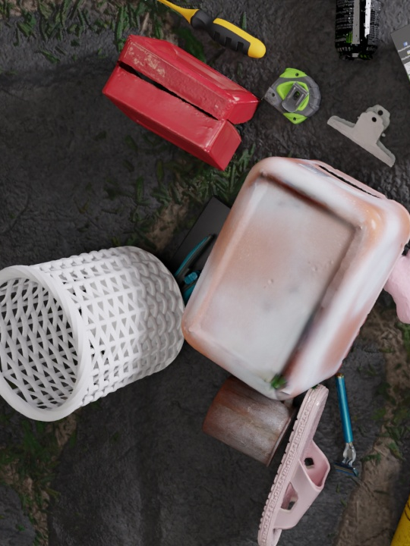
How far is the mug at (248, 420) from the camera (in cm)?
95.0
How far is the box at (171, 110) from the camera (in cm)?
86.6
